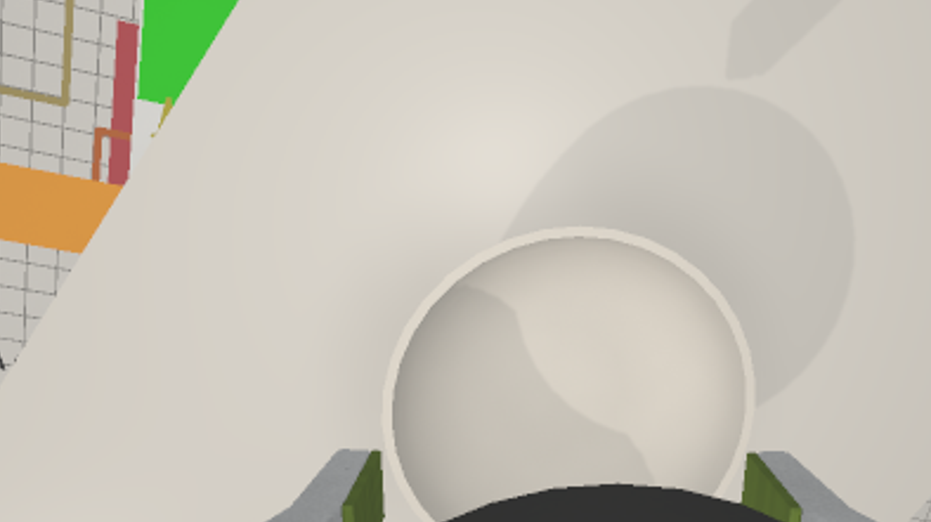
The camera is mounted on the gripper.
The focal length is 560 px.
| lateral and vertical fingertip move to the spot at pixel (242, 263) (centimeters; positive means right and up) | -10, +4 |
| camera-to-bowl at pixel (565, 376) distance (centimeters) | 20 |
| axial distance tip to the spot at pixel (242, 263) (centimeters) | 7 |
